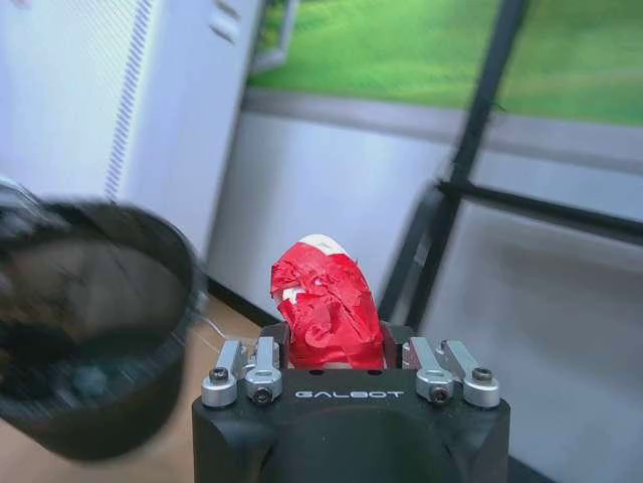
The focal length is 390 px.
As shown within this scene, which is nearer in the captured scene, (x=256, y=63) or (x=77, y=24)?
(x=77, y=24)

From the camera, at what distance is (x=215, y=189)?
3.571ft

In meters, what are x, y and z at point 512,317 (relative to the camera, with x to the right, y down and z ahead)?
(0.433, 0.160, 0.853)

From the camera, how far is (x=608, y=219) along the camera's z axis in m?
0.506

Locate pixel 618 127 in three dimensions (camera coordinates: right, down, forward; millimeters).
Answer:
(582, -224, 745)

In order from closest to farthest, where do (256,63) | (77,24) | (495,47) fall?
1. (495,47)
2. (77,24)
3. (256,63)

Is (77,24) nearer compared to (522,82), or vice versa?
(522,82)

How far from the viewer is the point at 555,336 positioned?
80.3 cm

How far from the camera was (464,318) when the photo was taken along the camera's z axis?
91.9 cm

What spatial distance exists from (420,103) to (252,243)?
2.342 ft

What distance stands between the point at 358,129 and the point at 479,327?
61.7cm

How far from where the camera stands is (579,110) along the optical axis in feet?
2.575

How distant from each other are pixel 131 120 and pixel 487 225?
0.835 meters

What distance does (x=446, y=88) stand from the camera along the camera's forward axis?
957mm

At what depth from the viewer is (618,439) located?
737 mm

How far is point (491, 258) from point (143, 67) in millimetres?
877

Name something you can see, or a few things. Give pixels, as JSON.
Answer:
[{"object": "bin", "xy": [91, 322]}]

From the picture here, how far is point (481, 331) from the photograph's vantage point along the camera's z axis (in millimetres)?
894
